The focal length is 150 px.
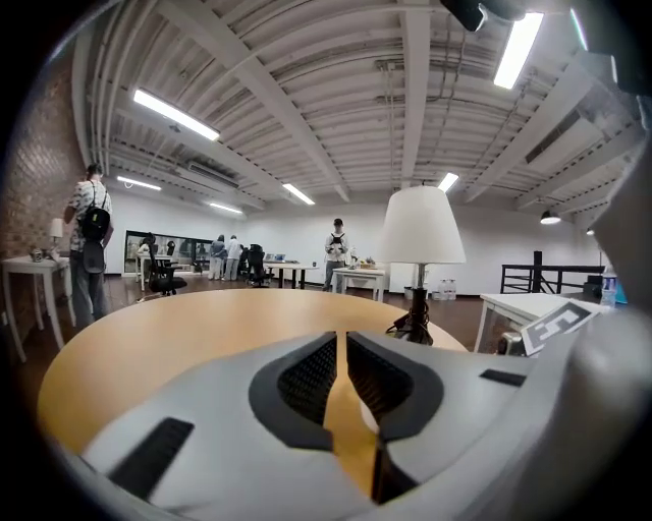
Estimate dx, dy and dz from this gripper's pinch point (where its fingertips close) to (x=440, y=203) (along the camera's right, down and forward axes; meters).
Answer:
(0.202, -0.161, 0.160)

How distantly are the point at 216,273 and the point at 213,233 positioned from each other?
54.15 inches

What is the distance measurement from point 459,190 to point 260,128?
15.000 ft

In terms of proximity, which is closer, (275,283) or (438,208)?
(438,208)

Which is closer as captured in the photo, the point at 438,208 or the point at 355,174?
the point at 438,208

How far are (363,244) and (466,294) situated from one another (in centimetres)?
300.6

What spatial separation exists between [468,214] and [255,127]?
4883 mm

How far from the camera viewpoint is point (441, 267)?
337.4cm

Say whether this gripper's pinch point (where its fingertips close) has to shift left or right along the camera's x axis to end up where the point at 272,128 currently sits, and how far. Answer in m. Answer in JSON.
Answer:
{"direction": "left", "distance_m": 1.003}

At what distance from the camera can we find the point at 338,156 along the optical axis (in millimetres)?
2583

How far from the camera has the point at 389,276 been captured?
3834mm

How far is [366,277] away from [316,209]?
2996 mm

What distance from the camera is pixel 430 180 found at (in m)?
2.502

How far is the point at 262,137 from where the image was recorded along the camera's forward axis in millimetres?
2016

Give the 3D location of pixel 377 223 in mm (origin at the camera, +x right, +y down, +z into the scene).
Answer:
(1056, -854, 3939)

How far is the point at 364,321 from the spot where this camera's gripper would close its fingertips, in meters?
0.396

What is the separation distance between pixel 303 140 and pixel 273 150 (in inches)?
35.24

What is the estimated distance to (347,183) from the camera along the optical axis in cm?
368.7

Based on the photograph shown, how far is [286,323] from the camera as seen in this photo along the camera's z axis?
0.396 metres

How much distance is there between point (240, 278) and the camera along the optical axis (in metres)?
4.356

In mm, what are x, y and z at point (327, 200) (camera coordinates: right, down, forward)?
(-288, -1592, 4303)

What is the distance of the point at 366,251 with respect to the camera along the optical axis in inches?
158.23

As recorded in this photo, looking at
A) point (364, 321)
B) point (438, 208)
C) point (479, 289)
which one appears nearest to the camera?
point (438, 208)

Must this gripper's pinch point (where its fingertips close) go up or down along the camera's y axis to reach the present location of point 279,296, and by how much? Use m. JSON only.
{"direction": "down", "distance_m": 0.120}

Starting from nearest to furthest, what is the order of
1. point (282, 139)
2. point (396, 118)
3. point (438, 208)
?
point (438, 208)
point (396, 118)
point (282, 139)

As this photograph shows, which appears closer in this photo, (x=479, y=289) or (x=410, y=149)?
(x=410, y=149)

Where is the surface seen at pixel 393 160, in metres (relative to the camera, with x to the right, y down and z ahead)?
(1.065, -1.814, 2.544)
